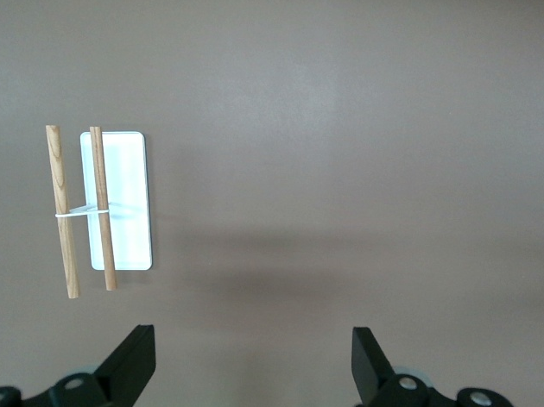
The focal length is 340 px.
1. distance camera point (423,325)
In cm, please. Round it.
Maybe 60 centimetres.
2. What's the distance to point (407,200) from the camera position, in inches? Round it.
22 inches or so.
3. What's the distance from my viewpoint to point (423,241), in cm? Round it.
Around 57 centimetres.
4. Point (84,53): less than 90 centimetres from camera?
yes
